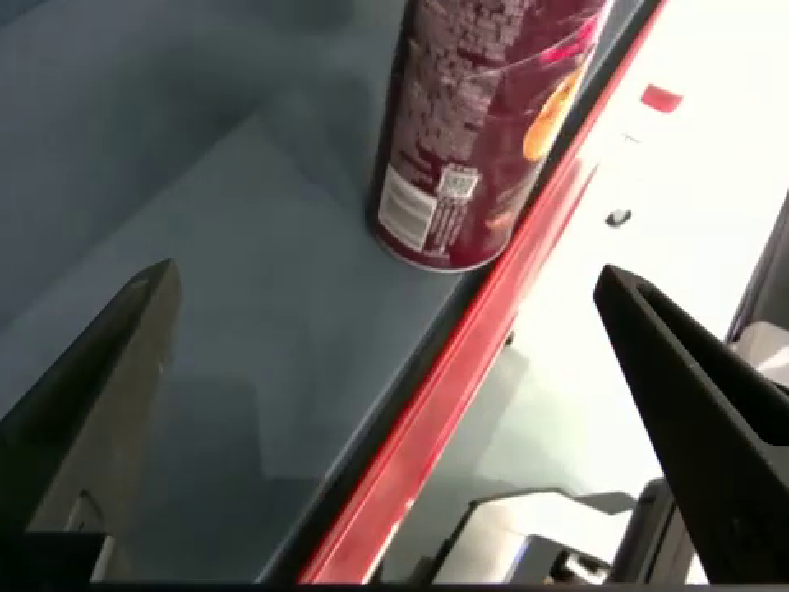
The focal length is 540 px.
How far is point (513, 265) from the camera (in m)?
0.249
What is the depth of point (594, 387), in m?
1.160
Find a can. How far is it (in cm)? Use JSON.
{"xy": [495, 55], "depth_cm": 14.9}
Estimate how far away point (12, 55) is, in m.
0.290
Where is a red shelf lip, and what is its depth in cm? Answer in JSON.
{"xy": [346, 558], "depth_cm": 18.7}
